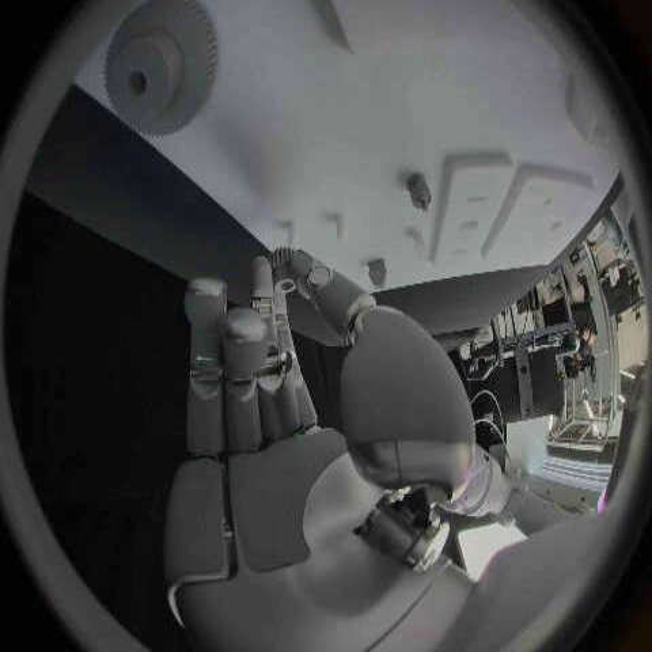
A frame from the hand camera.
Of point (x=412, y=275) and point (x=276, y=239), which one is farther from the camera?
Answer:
point (x=412, y=275)
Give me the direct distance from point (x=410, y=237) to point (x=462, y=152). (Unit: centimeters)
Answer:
8.3
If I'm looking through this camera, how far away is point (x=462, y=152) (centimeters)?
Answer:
7.5
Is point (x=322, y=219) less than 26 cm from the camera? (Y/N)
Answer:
Y
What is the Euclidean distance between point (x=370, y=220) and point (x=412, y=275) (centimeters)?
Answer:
11.3
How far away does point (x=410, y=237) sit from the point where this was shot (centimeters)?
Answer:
15.6
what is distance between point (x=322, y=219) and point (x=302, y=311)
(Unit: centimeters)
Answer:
21.5
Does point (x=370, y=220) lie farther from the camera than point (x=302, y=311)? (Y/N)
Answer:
N
